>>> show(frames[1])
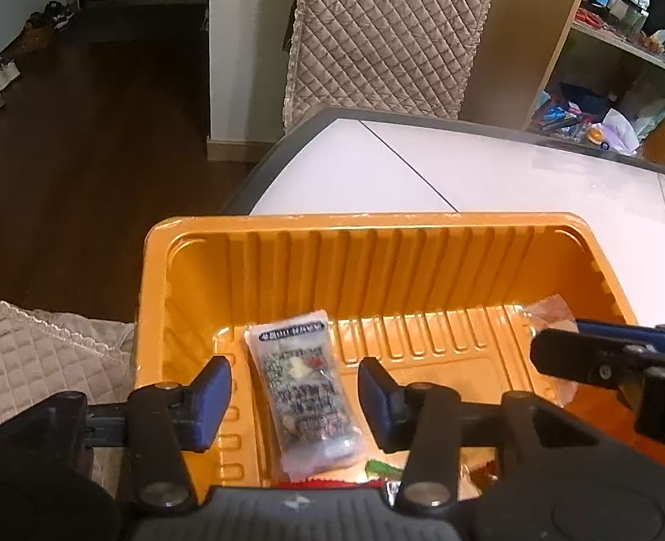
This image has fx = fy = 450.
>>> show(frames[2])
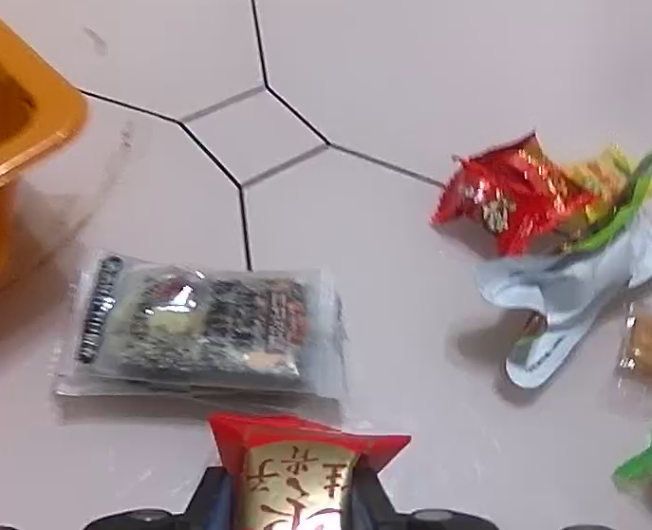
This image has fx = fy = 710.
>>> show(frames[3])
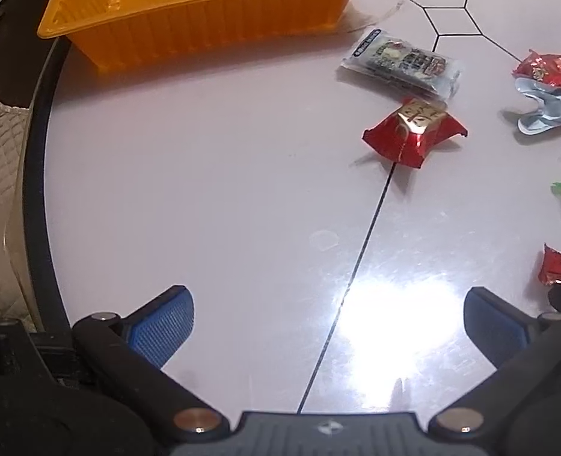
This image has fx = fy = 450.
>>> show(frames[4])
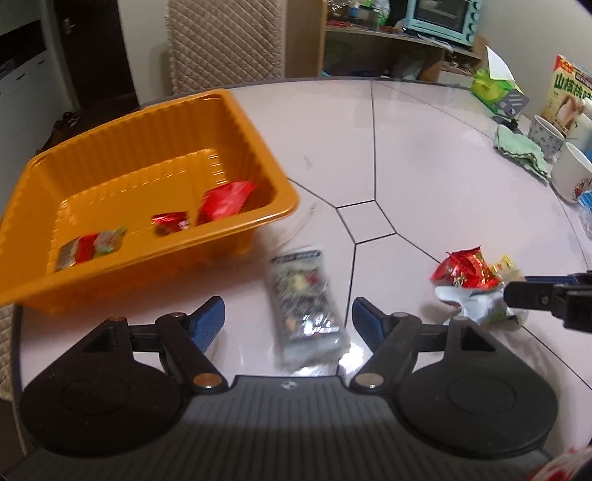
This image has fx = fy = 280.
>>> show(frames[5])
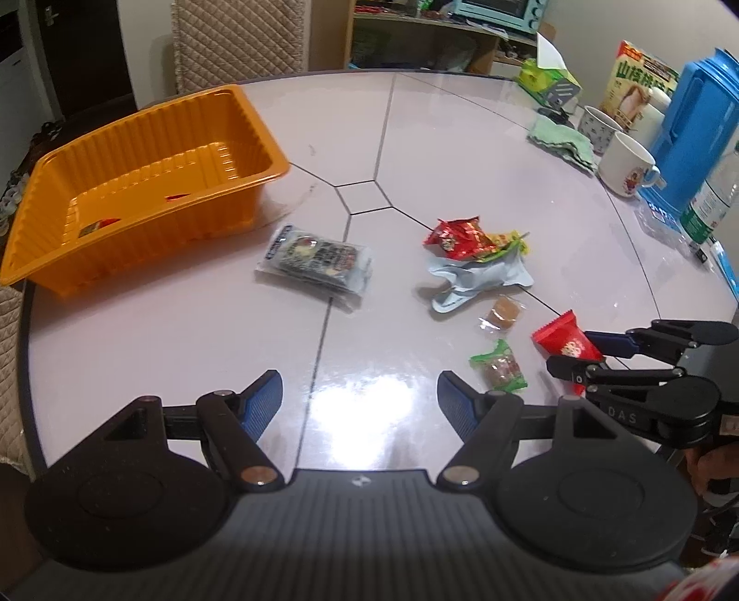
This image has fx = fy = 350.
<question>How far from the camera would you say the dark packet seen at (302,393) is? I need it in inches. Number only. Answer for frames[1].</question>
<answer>8.6</answer>
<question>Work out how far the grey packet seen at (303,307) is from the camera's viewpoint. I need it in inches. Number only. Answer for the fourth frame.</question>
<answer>7.0</answer>
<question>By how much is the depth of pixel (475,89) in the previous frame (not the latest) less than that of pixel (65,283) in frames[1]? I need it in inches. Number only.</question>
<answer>21.1</answer>
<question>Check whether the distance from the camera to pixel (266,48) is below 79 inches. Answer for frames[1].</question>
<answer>yes</answer>
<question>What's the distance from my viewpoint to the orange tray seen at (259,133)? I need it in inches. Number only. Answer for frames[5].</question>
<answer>11.0</answer>
